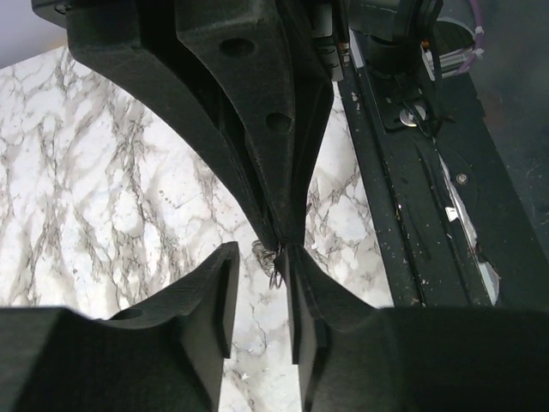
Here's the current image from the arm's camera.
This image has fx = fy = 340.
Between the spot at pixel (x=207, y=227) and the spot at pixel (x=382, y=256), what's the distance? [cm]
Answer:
Around 22.3 cm
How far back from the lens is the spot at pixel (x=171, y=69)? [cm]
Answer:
Around 8.4 cm
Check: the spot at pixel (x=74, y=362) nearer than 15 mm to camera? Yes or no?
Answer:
No
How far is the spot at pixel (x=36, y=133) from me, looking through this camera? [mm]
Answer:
Around 590 mm
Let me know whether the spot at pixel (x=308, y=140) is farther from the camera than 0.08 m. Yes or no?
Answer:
Yes
